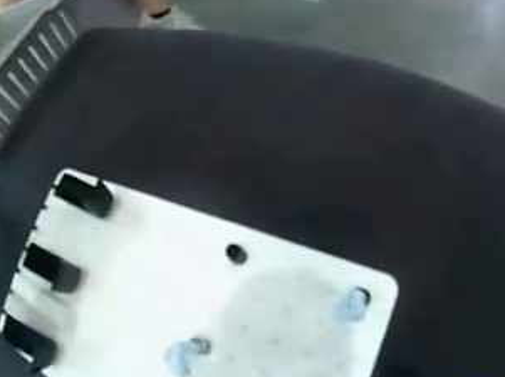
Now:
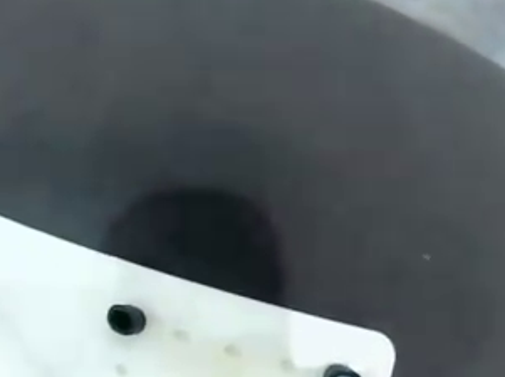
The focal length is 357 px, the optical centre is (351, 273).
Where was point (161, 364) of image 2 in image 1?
[254, 284]
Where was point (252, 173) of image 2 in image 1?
[318, 181]
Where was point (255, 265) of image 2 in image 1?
[316, 232]
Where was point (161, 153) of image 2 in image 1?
[263, 167]
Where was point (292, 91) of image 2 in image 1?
[343, 133]
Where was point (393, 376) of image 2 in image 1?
[398, 303]
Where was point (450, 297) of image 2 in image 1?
[440, 259]
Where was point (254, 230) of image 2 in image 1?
[317, 212]
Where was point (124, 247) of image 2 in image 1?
[238, 218]
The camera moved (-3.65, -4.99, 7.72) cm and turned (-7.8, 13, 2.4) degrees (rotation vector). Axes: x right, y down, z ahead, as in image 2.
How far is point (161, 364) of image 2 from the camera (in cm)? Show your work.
In image 1: (254, 284)
Lens distortion: too large to triangulate
Depth by eye ≈ 11.0 cm
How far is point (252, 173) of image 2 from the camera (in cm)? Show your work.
In image 1: (318, 181)
Lens distortion: too large to triangulate
Depth by eye ≈ 13.1 cm
